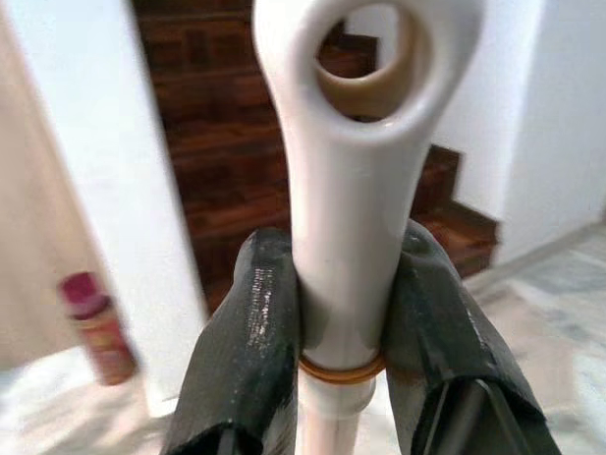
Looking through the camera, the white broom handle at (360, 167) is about 5.9 centimeters away.
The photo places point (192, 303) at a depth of 80.7 centimeters.
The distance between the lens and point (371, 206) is 6.3 centimeters.
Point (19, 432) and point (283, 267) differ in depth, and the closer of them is point (283, 267).
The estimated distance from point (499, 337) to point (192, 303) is 79.5 centimeters.
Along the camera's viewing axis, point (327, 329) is 8.0 centimeters out.
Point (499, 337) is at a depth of 6.5 centimeters.
